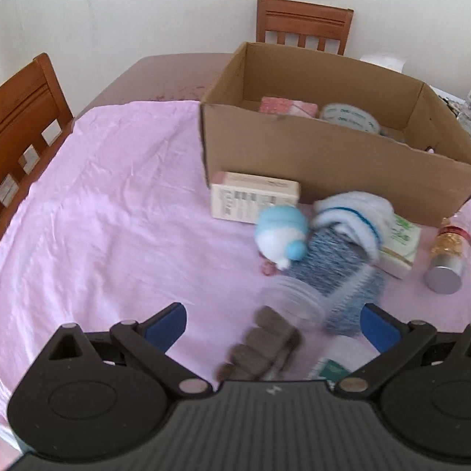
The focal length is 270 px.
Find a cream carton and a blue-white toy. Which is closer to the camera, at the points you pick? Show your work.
Cream carton: at (253, 196), depth ≈ 24.3 cm
Blue-white toy: at (282, 235), depth ≈ 21.8 cm
Comparison: 21.8 < 24.3
Closer: blue-white toy
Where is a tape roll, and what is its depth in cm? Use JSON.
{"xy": [350, 117], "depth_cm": 35.9}
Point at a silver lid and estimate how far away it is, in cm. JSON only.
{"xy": [447, 257], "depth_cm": 22.6}
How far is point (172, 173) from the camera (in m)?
0.294
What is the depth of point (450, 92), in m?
1.035
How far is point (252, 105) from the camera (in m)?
0.392
